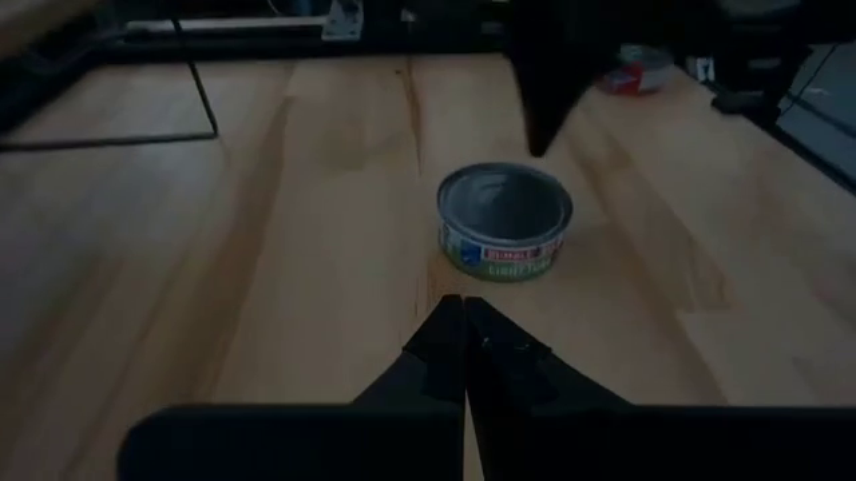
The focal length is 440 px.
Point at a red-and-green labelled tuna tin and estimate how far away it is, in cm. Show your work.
Pixel: (503, 205)
Edge pixels: (442, 222), (569, 222)
Apparent size = 569 − 442 = 127 px
True size ≈ 7.5 cm
Depth = focal length × true size / apparent size = 440 × 7.5 / 127 = 26.0 cm
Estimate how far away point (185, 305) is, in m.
0.25
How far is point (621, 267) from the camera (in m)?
0.28
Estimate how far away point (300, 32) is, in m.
0.56
